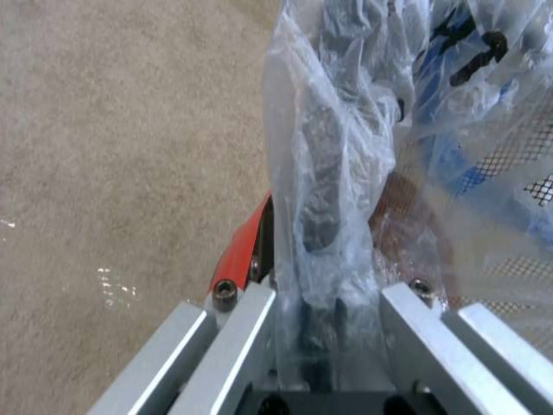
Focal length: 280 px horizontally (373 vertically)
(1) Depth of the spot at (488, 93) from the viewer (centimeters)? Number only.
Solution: 14.9
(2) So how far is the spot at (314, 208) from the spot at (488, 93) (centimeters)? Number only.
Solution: 12.3
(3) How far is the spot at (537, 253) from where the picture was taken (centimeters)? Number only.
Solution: 17.6
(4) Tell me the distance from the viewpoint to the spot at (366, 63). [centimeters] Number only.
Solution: 10.4
